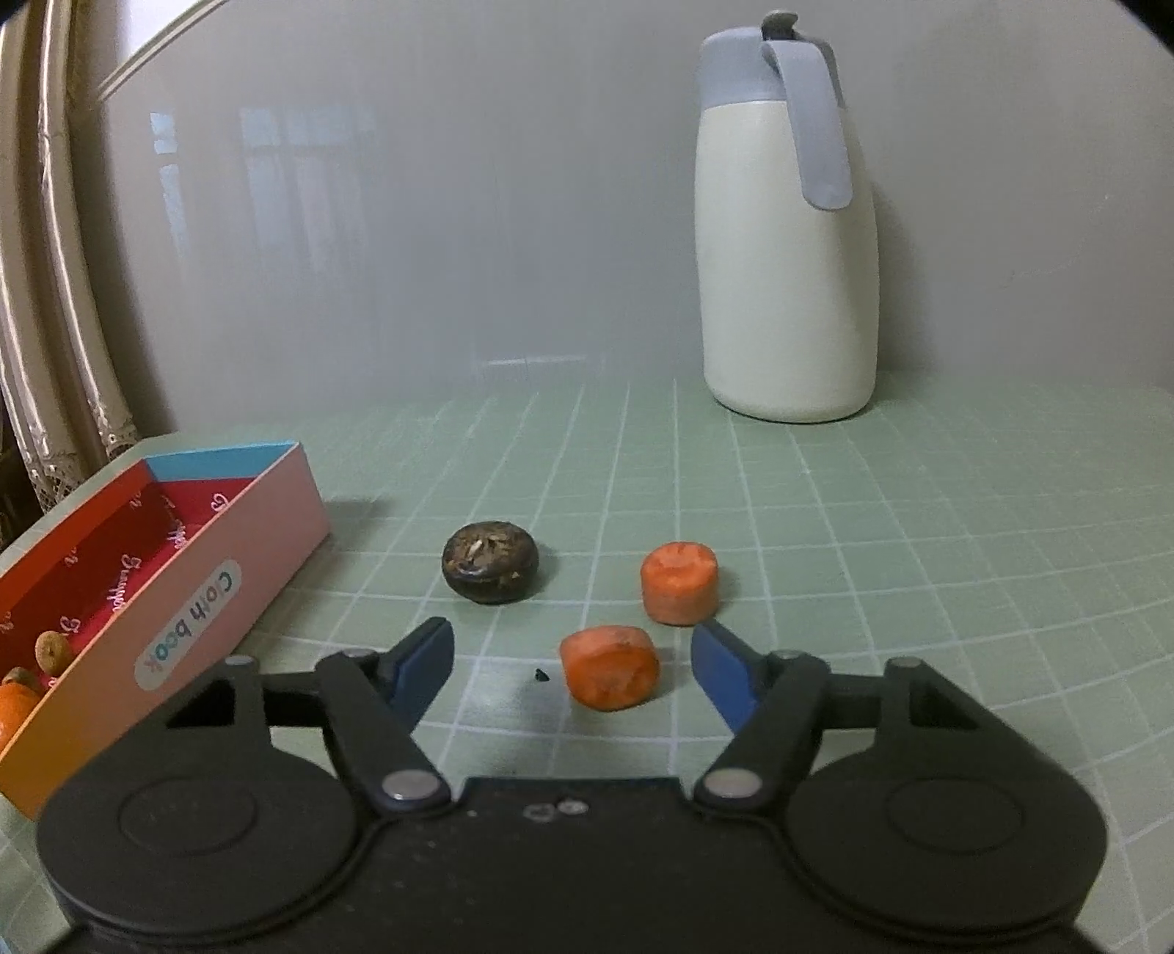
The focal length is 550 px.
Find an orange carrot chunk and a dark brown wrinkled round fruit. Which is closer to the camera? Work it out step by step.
Orange carrot chunk: at (609, 664), depth ≈ 16.1 cm
Dark brown wrinkled round fruit: at (486, 561), depth ≈ 22.3 cm
Depths: 16.1 < 22.3
Closer: orange carrot chunk
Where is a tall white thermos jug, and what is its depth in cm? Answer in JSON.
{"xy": [784, 197], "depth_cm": 26.5}
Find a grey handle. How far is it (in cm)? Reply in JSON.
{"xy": [825, 173], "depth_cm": 21.8}
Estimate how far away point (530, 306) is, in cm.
46.6
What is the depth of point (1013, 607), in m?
0.171
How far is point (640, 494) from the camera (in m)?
0.292
